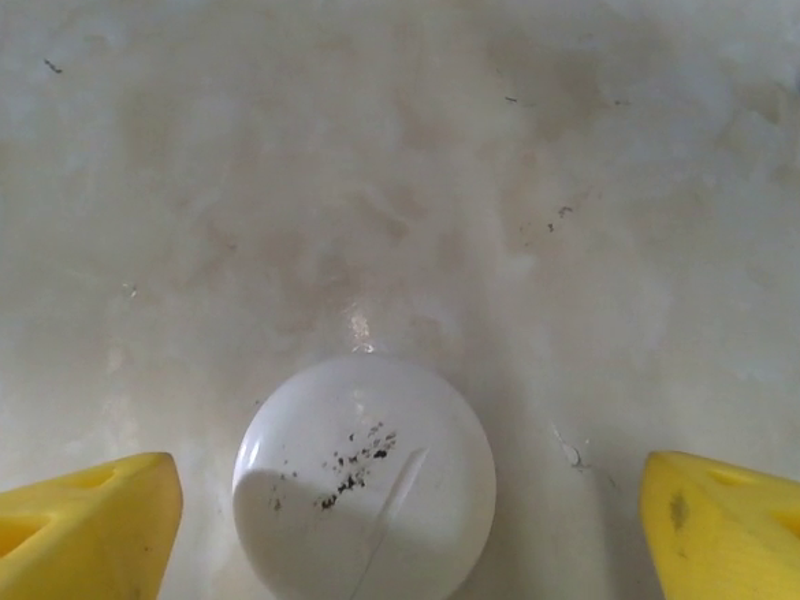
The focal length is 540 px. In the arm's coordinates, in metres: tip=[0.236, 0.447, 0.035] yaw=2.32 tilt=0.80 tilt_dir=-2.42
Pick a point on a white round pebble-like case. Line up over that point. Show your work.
White round pebble-like case: pixel (363, 477)
Where the gripper would land: (410, 480)
Error right in the picture ~ -0.009 m
Error up in the picture ~ 0.000 m
Picture right, in the arm's axes = (cos(yaw), sin(yaw)) = (cos(2.32), sin(2.32)) = (-0.681, 0.732)
Picture up, in the arm's axes = (-sin(yaw), cos(yaw)) = (-0.732, -0.681)
Move = error right * picture right + error up * picture up = -0.009 * (-0.681, 0.732) + 0.000 * (-0.732, -0.681) = (0.006, -0.007) m
Target = tip + move = (0.236, 0.447) + (0.006, -0.007) = (0.242, 0.440) m
Distance to move = sqrt(0.006**2 + (-0.007)**2) = 0.009 m
Lined up before the move (within 0.02 m)? 0.009 < 0.02, so yes
